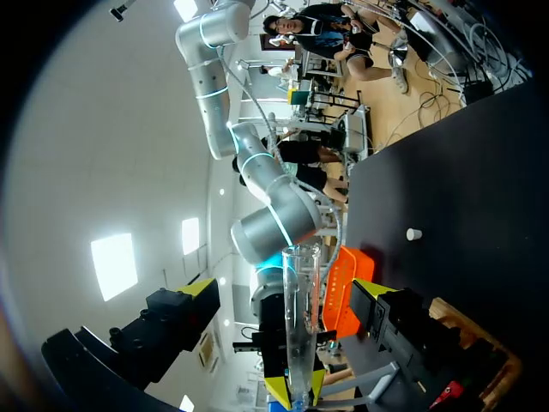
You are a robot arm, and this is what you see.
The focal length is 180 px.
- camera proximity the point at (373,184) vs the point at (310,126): the point at (373,184)
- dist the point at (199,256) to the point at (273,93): 5.25 m
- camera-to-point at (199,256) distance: 3.37 m
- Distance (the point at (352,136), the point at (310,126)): 0.62 m
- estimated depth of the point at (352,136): 1.85 m
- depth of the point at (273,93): 4.98 m
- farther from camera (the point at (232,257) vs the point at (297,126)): the point at (232,257)
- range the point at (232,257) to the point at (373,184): 5.47 m
